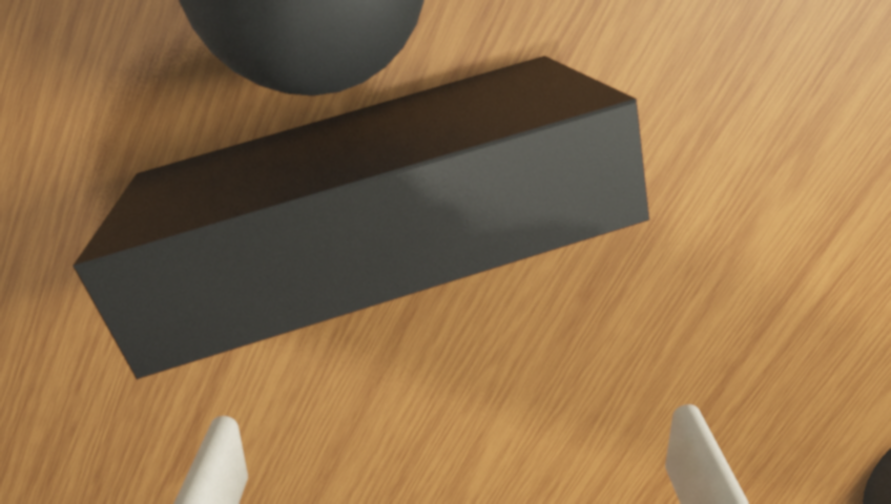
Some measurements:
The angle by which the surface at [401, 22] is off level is 53 deg.
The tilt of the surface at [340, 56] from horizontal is 37 deg.
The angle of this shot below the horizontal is 63 deg.
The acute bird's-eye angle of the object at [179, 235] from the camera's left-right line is 14 deg.
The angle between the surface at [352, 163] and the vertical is 0 deg.
